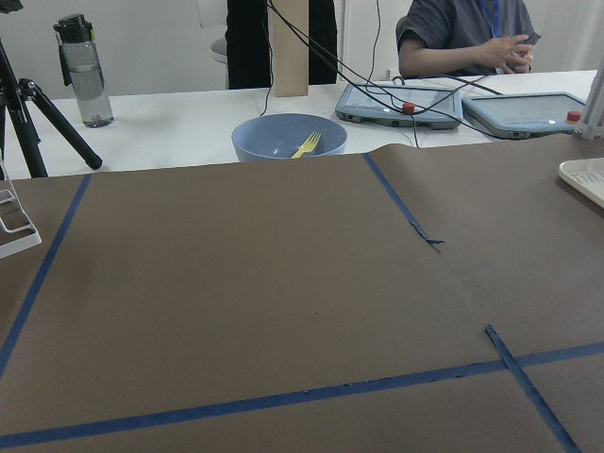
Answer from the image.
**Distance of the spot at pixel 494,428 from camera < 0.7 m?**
Yep

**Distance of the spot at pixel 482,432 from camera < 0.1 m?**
Nope

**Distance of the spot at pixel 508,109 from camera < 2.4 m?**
Yep

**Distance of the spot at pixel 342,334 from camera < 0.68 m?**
Yep

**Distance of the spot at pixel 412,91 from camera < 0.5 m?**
Nope

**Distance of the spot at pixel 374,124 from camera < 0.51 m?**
Nope

